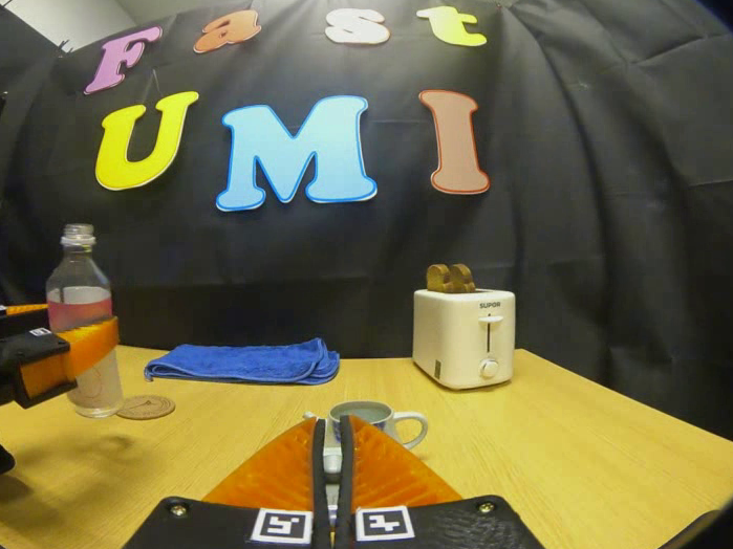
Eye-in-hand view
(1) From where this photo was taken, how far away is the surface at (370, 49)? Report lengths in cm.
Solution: 71.9 centimeters
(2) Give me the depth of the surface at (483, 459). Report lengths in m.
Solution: 0.274 meters
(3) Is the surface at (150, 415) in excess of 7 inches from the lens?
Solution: Yes
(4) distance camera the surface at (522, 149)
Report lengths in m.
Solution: 0.742 meters
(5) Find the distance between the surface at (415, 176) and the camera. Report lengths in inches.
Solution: 28.1 inches
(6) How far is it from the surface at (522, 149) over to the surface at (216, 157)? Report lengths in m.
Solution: 0.757 meters
